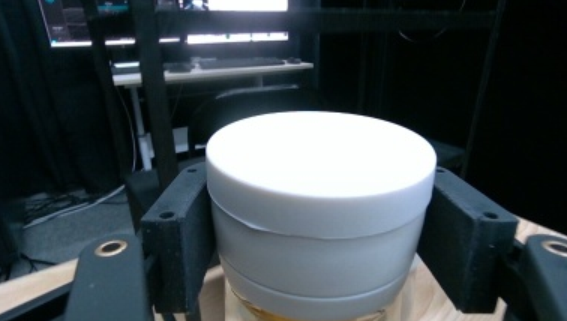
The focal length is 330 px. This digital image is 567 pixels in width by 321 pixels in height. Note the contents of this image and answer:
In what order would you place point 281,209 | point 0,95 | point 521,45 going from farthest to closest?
point 0,95
point 521,45
point 281,209

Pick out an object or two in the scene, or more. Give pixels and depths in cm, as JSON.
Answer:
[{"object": "white-lidded jar", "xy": [321, 203], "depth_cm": 6.0}]

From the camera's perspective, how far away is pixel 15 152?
170.4 centimetres

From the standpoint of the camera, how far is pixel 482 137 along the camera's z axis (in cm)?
124.0

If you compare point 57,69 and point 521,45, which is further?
point 57,69

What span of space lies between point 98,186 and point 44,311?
7.145ft

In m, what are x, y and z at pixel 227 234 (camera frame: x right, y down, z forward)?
(-0.013, 0.017, 0.074)

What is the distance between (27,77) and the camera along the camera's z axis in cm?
162.6

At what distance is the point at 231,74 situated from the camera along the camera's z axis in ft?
5.12

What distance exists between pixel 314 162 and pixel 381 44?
153.1 cm

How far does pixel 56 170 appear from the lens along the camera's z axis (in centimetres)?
180.1

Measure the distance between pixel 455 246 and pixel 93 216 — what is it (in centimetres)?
201.5

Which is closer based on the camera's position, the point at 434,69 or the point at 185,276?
the point at 185,276

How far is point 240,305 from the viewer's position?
0.259 feet

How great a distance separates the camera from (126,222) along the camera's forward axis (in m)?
1.71

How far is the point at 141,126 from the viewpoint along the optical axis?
1706mm

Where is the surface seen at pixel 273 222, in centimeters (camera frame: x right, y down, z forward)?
(-0.2, 1.2, 6.3)

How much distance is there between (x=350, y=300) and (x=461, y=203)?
0.03 m
